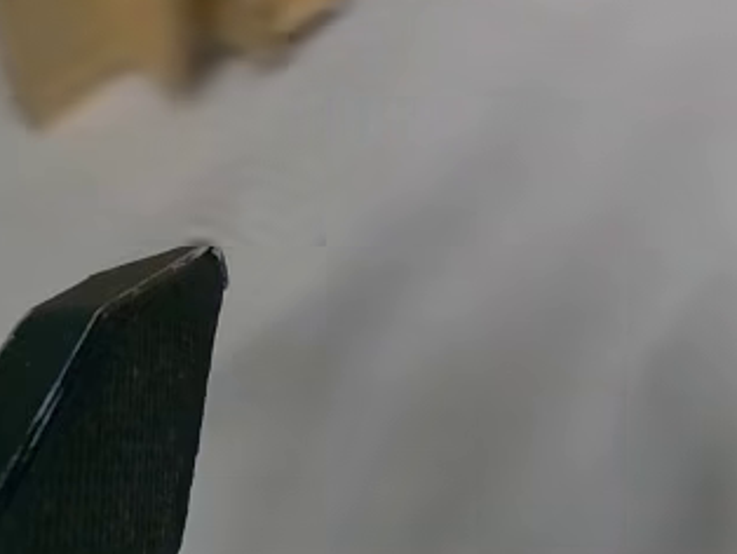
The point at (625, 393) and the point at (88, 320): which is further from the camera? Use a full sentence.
Of the point at (625, 393) and the point at (88, 320), the one with the larger depth is the point at (625, 393).
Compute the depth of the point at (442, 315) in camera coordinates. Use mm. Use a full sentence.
From the lens, the point at (442, 315) is about 180 millimetres away.
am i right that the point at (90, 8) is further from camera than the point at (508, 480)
yes
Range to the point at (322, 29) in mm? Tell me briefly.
The camera depth at the point at (322, 29) is 225 millimetres.
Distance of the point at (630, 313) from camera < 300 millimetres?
yes
